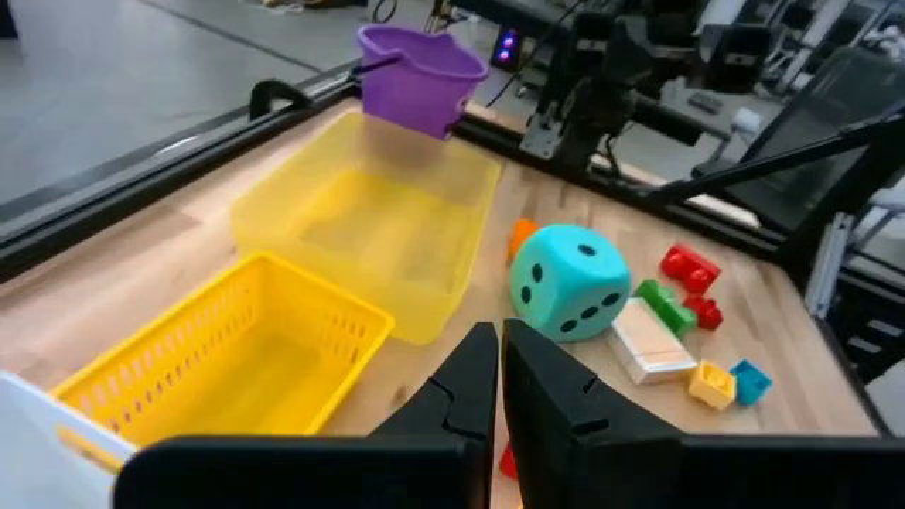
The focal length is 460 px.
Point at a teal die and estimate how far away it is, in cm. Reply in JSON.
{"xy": [570, 276], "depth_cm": 37.3}
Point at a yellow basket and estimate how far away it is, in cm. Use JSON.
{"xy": [246, 362], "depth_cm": 31.7}
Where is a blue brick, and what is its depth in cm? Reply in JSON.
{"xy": [752, 382], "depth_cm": 42.6}
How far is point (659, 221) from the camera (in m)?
0.704
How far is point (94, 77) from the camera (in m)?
2.384
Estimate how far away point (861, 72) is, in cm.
161.7
